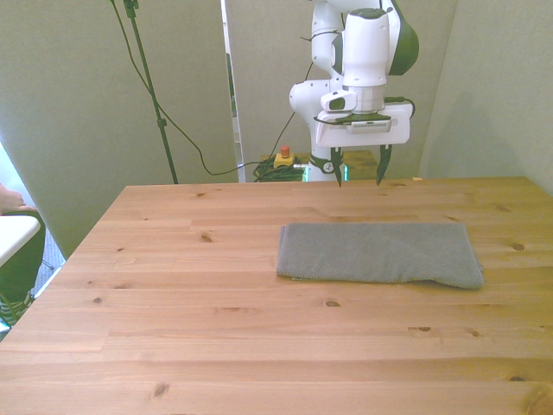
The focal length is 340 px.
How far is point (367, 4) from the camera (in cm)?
78.8
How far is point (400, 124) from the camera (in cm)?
70.0
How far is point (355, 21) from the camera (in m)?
0.61
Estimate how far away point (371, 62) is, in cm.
62.2
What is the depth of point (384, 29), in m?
0.60
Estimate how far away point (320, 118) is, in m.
0.69
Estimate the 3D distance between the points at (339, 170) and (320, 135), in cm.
9.8
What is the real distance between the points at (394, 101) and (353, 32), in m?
0.16
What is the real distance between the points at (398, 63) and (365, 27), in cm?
14.3
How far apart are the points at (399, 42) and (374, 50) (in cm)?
11.4
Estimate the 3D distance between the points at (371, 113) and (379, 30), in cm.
14.9
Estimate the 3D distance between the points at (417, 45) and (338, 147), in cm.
26.2
